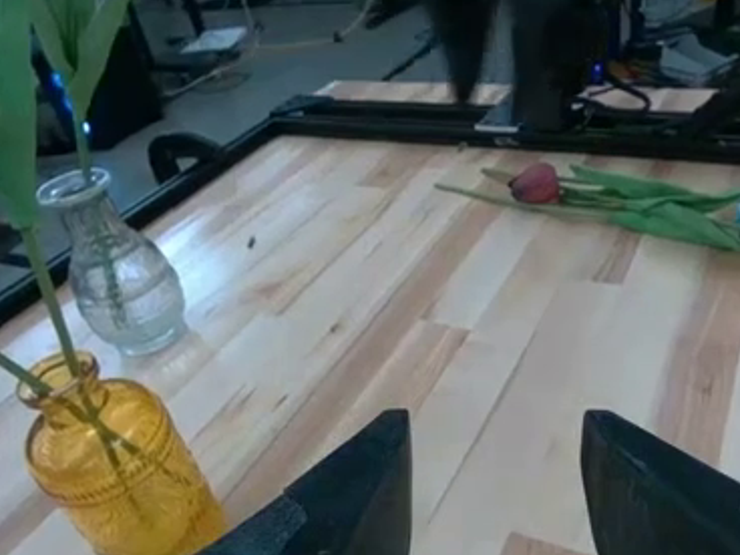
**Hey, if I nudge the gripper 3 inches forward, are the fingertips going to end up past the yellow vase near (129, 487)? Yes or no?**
no

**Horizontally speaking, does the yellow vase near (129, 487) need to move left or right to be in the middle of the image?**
right

